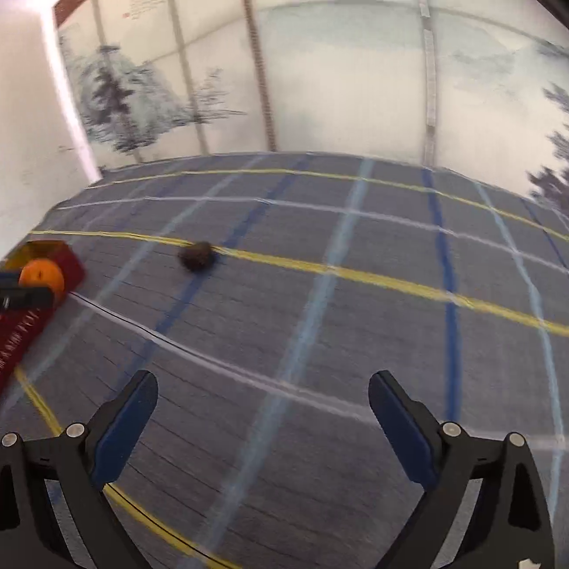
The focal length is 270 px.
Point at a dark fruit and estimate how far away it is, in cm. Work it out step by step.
Position in the image: (198, 256)
Endpoints: (181, 263), (215, 252)
Size in pixels = sqrt((215 - 181)**2 + (263 - 252)**2) = 36 px
True size ~ 3.2 cm
Depth = focal length * true size / size in pixels = 270 * 3.2 / 36 = 24.0 cm
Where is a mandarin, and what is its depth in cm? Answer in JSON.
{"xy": [41, 274], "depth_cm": 21.6}
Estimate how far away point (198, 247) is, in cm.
23.3
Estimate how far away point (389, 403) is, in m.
0.08
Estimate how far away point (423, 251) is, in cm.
21.8
